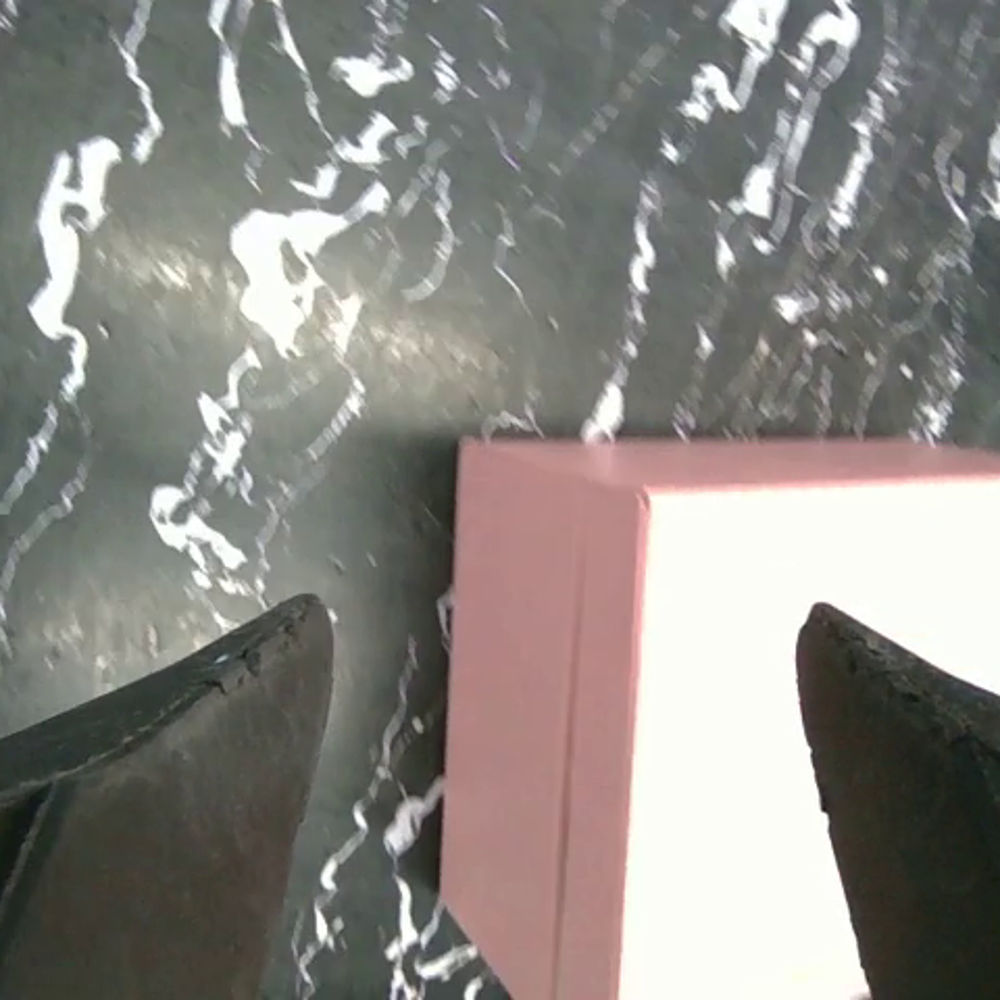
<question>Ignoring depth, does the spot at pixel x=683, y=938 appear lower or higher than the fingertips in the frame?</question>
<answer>Lower</answer>
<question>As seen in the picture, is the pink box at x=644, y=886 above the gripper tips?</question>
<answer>No</answer>
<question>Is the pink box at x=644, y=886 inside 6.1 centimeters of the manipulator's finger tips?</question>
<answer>No</answer>
